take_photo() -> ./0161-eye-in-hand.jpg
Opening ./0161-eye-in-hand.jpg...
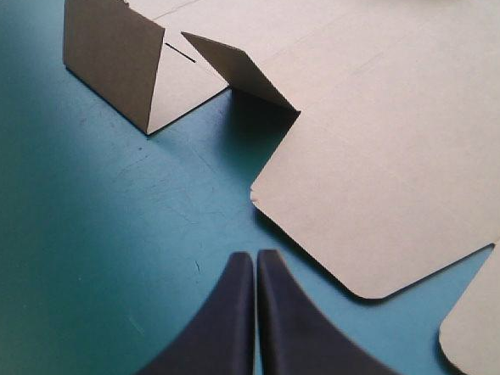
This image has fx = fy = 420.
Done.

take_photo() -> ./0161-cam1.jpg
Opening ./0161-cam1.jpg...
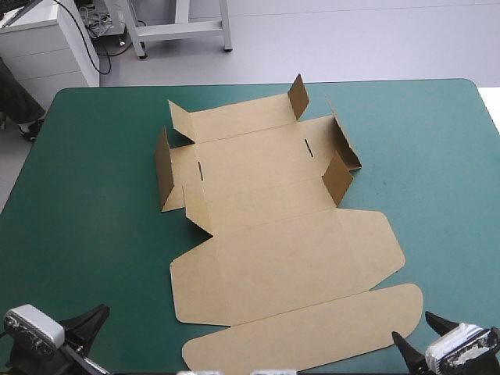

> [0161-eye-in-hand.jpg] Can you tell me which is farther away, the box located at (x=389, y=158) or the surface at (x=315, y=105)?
the surface at (x=315, y=105)
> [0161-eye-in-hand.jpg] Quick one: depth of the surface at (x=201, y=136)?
383 millimetres
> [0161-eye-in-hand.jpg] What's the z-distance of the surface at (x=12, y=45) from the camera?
522 millimetres
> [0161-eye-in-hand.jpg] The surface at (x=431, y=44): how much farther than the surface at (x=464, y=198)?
131 millimetres
